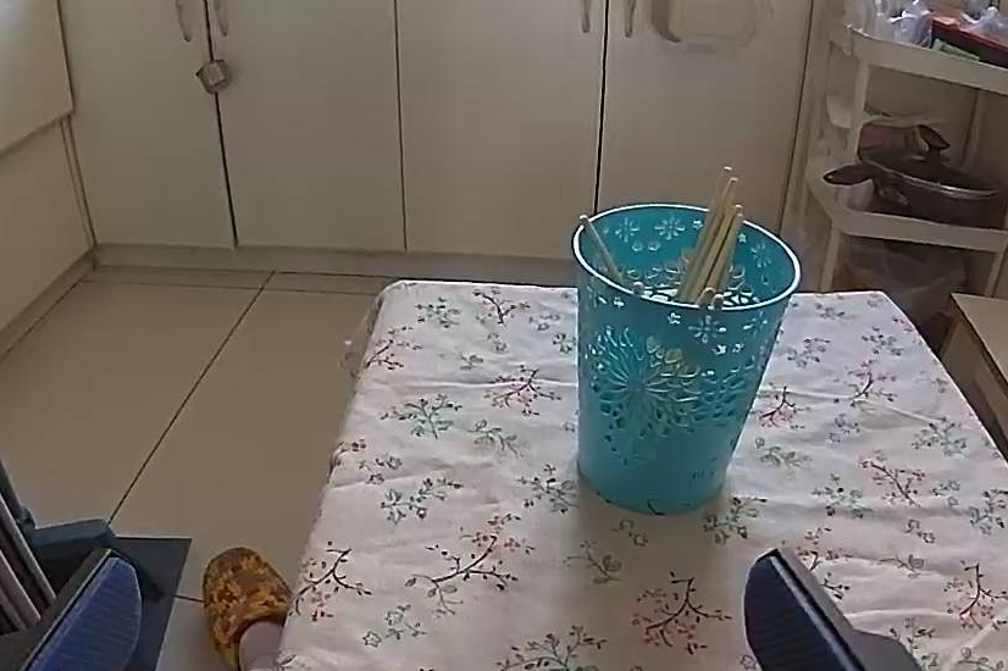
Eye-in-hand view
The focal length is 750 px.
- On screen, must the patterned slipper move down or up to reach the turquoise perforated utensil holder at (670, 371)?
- Up
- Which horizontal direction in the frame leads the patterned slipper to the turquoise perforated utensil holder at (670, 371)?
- Right
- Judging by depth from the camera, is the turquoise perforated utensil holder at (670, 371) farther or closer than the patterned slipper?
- Closer
